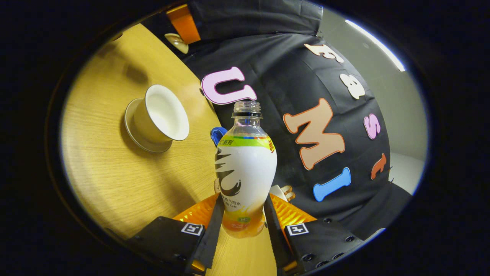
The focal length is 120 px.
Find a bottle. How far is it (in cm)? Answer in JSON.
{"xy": [245, 156], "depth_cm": 9.7}
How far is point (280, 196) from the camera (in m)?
0.423
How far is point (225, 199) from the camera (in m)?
0.112
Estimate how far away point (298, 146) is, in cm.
63.8
